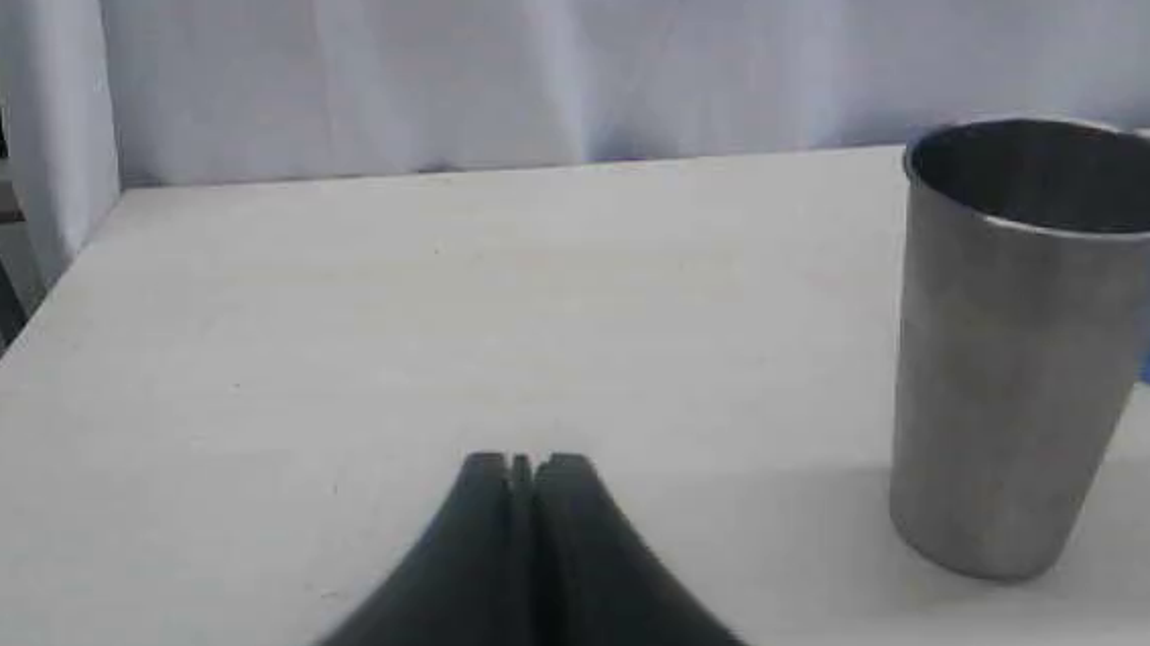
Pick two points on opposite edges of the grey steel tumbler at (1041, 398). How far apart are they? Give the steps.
True span ≈ 15.9 cm
Endpoints: (1034, 575), (1053, 120)
Span in the image = √((1053 - 1034)² + (575 - 120)²) = 455 px
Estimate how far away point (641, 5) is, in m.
0.644
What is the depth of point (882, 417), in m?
0.440
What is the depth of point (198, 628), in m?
0.361
